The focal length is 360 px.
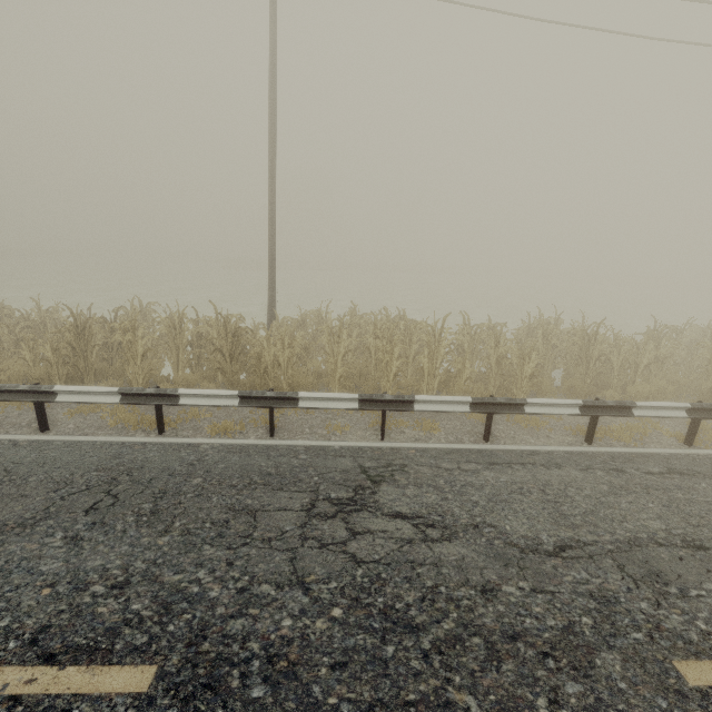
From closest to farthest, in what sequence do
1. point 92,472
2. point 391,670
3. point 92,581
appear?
point 391,670 → point 92,581 → point 92,472

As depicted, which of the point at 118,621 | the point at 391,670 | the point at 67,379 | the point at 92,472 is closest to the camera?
the point at 391,670

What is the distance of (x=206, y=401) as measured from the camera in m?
6.09

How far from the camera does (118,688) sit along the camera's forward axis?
8.42 ft

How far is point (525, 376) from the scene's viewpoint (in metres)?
8.16

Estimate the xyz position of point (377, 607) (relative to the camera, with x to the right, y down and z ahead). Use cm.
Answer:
(20, 229, 324)

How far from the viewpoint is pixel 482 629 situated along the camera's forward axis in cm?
310

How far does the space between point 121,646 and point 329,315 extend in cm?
1019

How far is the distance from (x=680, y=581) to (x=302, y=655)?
3865 mm

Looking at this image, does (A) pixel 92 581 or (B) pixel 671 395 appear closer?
(A) pixel 92 581

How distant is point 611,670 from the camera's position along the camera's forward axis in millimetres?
2826

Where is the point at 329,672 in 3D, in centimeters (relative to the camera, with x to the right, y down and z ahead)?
(-20, 242, 272)

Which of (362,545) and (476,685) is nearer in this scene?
(476,685)

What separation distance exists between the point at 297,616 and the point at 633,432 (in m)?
7.75

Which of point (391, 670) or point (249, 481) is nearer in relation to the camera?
point (391, 670)

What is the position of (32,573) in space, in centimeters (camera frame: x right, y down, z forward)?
(-310, 209, 342)

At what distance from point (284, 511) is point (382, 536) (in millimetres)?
1247

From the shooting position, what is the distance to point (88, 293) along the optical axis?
27953mm

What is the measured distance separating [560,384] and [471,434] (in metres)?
5.69
